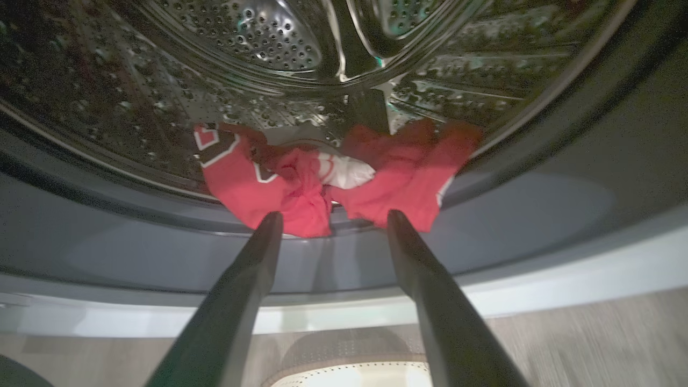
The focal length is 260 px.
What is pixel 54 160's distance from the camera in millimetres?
188

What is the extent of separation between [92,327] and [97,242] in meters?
0.104

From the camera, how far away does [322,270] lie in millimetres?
196

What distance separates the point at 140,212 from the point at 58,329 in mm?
123

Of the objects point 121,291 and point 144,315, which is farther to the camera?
point 144,315

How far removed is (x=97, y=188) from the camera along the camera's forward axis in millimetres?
207

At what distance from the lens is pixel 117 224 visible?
0.207 metres

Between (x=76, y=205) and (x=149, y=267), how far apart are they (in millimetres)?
73

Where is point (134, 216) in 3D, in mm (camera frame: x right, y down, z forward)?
(-175, 11, 216)

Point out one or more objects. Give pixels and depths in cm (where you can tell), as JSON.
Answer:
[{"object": "clothes", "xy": [300, 187]}, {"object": "grey gasket", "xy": [134, 253], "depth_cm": 20.2}]

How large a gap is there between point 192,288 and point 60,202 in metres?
0.116

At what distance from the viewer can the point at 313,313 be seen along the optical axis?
188 millimetres

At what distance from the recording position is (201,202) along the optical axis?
0.793ft

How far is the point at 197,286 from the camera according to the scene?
206 mm

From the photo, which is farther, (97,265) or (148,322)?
(148,322)

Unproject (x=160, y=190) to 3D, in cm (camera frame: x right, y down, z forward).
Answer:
(-16.4, -1.2, 23.4)

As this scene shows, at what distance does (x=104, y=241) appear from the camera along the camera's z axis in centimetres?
19.6
